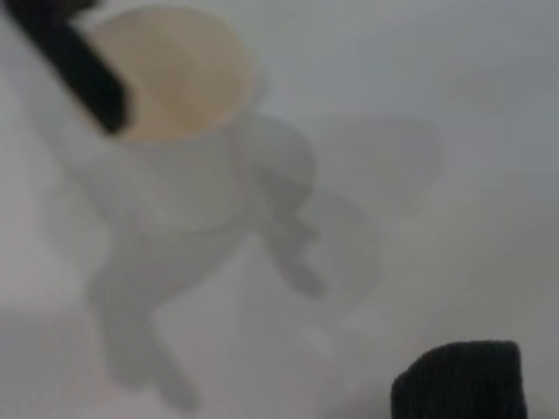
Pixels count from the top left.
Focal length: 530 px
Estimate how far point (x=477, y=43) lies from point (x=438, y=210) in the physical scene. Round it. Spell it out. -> Twelve centimetres.
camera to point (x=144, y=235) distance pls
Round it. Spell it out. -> Twenty-six centimetres.
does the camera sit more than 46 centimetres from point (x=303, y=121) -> No.
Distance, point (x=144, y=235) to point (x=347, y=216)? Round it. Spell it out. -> Ten centimetres.
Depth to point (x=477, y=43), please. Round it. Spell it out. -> Thirty-two centimetres.
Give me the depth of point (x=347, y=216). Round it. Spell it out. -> Twenty-seven centimetres.
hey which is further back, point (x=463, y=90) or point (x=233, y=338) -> Point (x=463, y=90).
